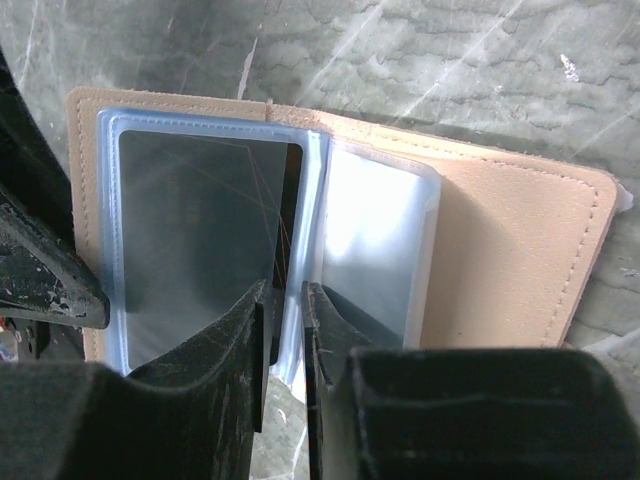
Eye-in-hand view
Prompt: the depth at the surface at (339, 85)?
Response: ~13.3 centimeters

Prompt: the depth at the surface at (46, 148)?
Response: ~13.7 centimeters

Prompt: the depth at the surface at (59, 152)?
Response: ~25.9 centimeters

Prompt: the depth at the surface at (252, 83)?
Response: ~15.3 centimeters

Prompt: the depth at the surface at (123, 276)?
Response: ~13.8 centimeters

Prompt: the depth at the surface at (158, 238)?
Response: ~13.4 centimeters

